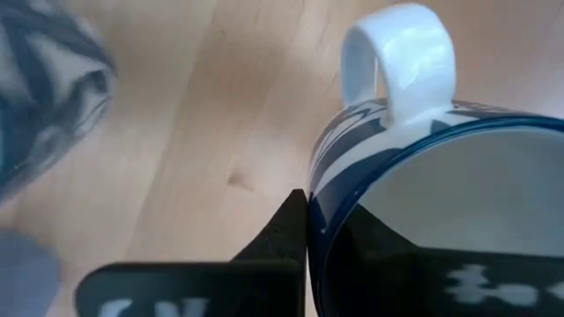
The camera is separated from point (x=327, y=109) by 19 cm.
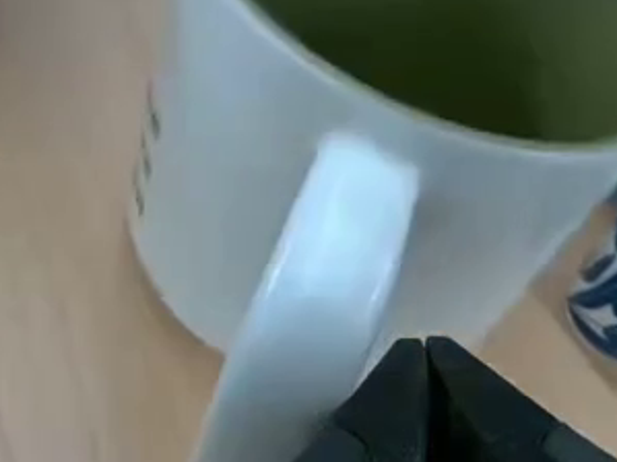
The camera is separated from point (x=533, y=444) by 7 cm.
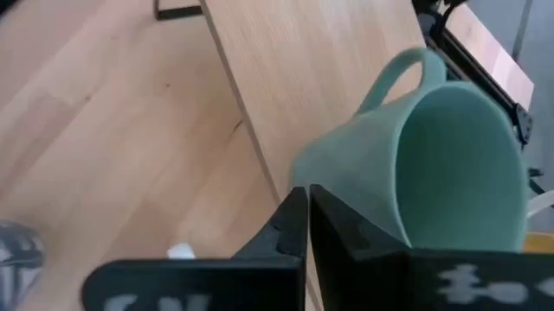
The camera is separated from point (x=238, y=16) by 19 cm.
